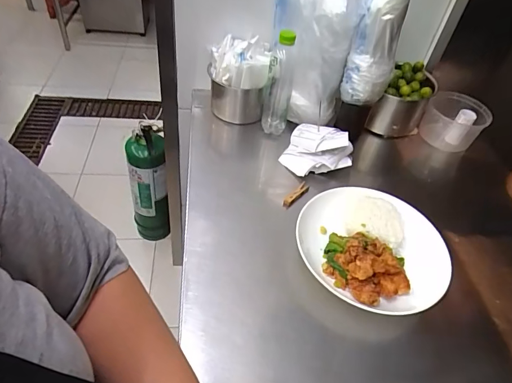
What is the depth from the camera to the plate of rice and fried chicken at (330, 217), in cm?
64.4
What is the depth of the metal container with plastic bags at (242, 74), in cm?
87.0
